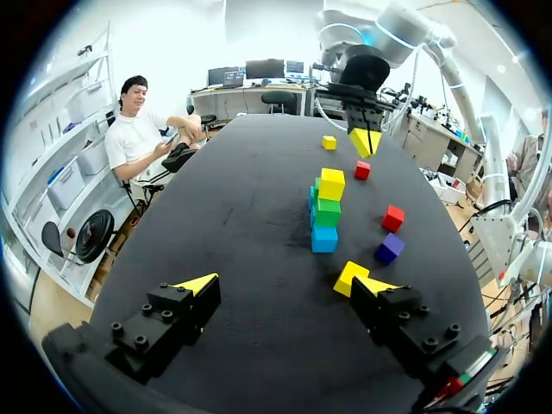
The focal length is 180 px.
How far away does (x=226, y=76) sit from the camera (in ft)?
6.702

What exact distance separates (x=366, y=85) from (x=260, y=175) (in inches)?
10.61

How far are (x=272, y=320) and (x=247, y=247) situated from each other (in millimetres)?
110

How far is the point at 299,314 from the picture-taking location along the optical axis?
0.612ft

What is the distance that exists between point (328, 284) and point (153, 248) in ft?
0.887

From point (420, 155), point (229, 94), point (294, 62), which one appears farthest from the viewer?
point (229, 94)

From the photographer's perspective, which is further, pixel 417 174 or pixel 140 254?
pixel 417 174

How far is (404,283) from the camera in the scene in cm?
20.7

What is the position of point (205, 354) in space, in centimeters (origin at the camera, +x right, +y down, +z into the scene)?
(-8.7, 16.0, 14.0)

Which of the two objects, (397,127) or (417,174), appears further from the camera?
(397,127)

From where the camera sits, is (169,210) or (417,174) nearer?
(169,210)

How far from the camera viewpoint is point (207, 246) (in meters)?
0.248

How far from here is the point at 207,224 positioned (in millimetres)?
277

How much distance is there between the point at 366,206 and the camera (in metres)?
0.321

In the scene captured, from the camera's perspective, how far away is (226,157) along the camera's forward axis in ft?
1.437

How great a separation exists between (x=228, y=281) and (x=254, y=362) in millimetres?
108

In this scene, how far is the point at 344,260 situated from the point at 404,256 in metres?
0.110

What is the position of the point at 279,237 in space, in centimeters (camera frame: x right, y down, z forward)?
(-0.8, 3.9, 26.6)

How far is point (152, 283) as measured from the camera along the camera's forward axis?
0.633 ft

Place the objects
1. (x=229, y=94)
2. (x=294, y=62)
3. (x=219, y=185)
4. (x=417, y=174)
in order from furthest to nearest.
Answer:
(x=229, y=94) > (x=294, y=62) > (x=417, y=174) > (x=219, y=185)

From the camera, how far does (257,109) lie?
8.440ft

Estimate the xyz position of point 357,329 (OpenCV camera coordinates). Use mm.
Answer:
(86, 139, 169)

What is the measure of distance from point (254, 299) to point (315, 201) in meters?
0.160
